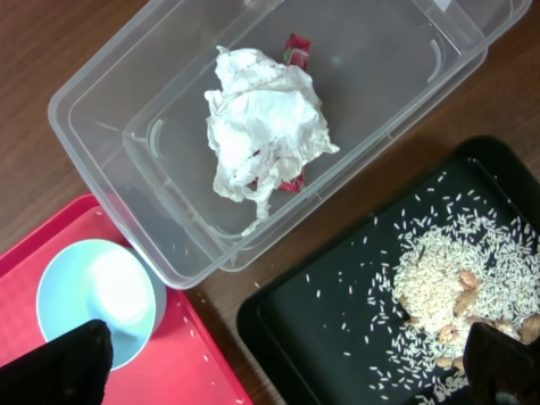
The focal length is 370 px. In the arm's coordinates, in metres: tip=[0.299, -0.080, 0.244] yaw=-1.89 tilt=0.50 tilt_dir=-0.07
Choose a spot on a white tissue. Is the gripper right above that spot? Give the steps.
White tissue: at (266, 121)
Spot straight below the gripper: (325, 255)
Offset right in the image ≈ -0.047 m
Offset up in the image ≈ 0.116 m
Image right, in the arm's axes = (cos(yaw), sin(yaw)) = (cos(-1.89), sin(-1.89)) = (-0.314, -0.949)
Image up, in the arm's axes = (-sin(yaw), cos(yaw)) = (0.949, -0.314)
Move = offset right * image right + offset up * image up = -0.047 * (-0.314, -0.949) + 0.116 * (0.949, -0.314) = (0.125, 0.008) m
Goal = tip + move = (0.299, -0.080) + (0.125, 0.008) = (0.424, -0.072) m
Distance to move = sqrt(0.125^2 + 0.008^2) = 0.125 m
Lined up (within 0.02 m)? 0.125 >= 0.02, so no
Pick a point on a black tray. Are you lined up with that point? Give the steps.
Black tray: at (295, 337)
Spot straight below the gripper: (325, 255)
Offset right in the image ≈ -0.029 m
Offset up in the image ≈ -0.078 m
Image right, in the arm's axes = (cos(yaw), sin(yaw)) = (cos(-1.89), sin(-1.89)) = (-0.314, -0.949)
Image up, in the arm's axes = (-sin(yaw), cos(yaw)) = (0.949, -0.314)
Move = offset right * image right + offset up * image up = -0.029 * (-0.314, -0.949) + (-0.078) * (0.949, -0.314) = (-0.065, 0.052) m
Goal = tip + move = (0.299, -0.080) + (-0.065, 0.052) = (0.234, -0.028) m
Distance to move = sqrt((-0.065)^2 + 0.052^2) = 0.083 m
Lined up (within 0.02 m)? 0.083 >= 0.02, so no
